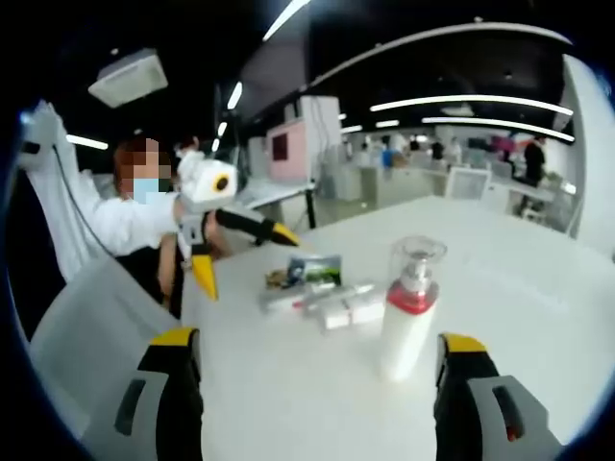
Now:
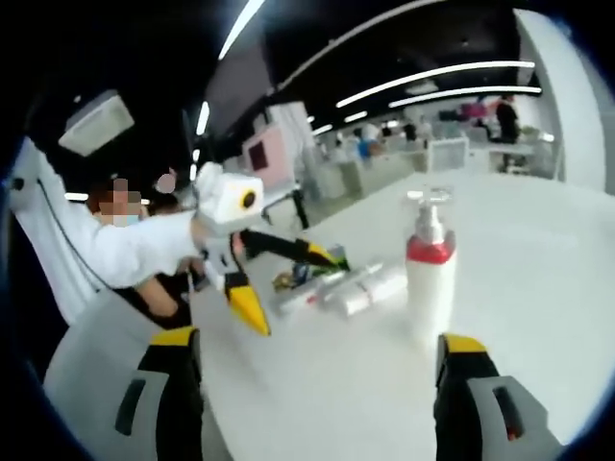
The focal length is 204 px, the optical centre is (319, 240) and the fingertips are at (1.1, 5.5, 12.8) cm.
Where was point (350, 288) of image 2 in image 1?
[335, 303]
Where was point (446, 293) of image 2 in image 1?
[417, 341]
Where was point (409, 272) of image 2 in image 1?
[387, 313]
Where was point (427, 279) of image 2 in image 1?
[401, 325]
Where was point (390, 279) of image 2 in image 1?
[375, 303]
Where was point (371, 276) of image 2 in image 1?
[358, 296]
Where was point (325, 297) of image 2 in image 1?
[310, 305]
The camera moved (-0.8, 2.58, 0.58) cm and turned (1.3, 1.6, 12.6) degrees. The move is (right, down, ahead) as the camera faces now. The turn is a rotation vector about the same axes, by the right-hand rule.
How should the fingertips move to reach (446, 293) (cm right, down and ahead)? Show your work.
Match in image 1: (417, 341)
Lens distortion: too large to triangulate
Estimated depth ≈ 14.2 cm
Right of the camera ≈ 10.5 cm
Down from the camera ≈ 4.4 cm
From the fingertips = (right, down, depth) - fingertips = (10.5, 4.4, 14.2) - (1.1, 5.5, 12.8) = (9.4, -1.1, 1.4) cm
Between the fingers? no
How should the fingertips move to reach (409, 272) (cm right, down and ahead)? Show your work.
Match in image 1: (387, 313)
Lens distortion: too large to triangulate
Estimated depth ≈ 15.5 cm
Right of the camera ≈ 7.4 cm
Down from the camera ≈ 2.6 cm
From the fingertips = (right, down, depth) - fingertips = (7.4, 2.6, 15.5) - (1.1, 5.5, 12.8) = (6.3, -2.9, 2.7) cm
Between the fingers? no
